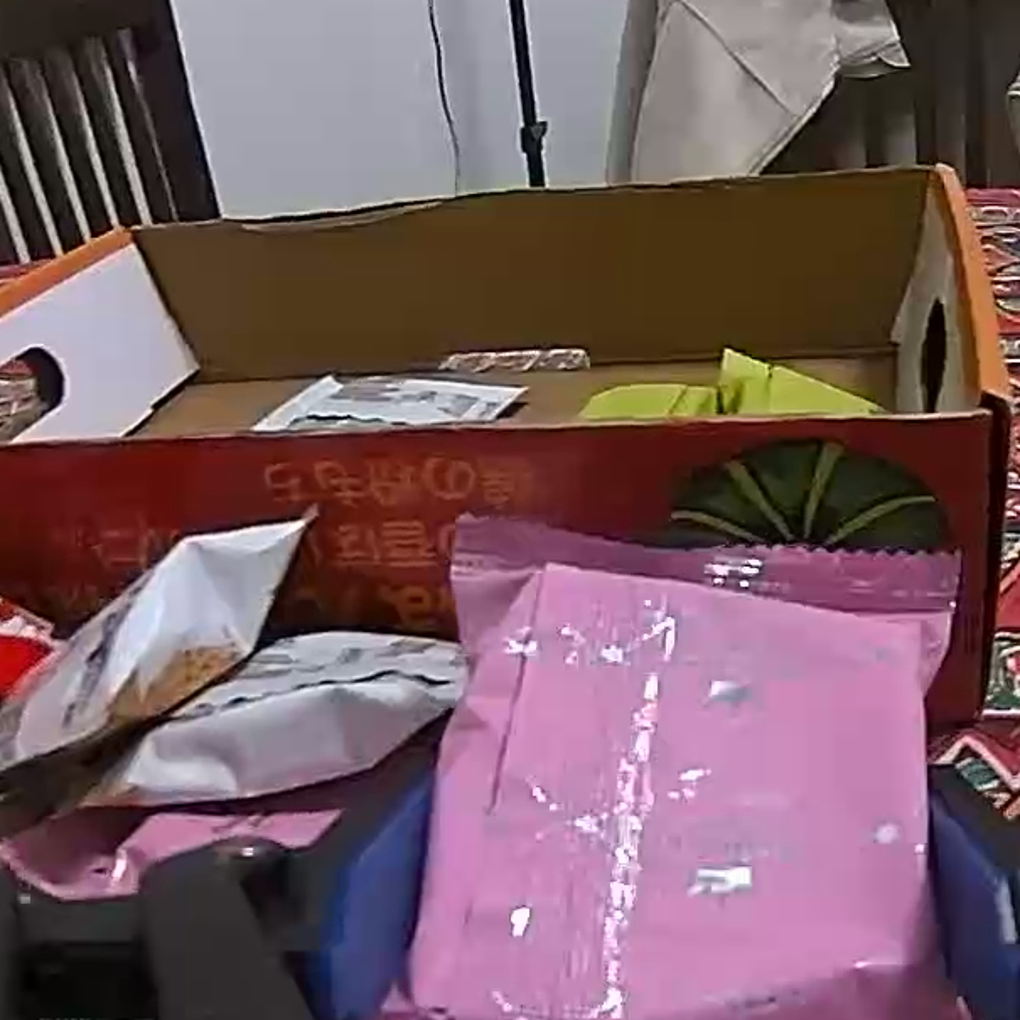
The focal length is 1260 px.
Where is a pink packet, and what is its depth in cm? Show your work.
Location: (675, 842)
Edge pixels: (435, 805), (926, 843)
Apparent span = sqrt((926 - 435)**2 + (843 - 805)**2) = 492 px
Real span ~ 5.0 cm
Distance from the camera = focal length * real span / apparent span = 1260 * 5.0 / 492 = 12.8 cm
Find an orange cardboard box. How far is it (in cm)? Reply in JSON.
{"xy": [161, 339], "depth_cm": 48.3}
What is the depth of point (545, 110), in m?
1.872
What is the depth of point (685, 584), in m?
0.149
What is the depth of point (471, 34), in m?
1.807
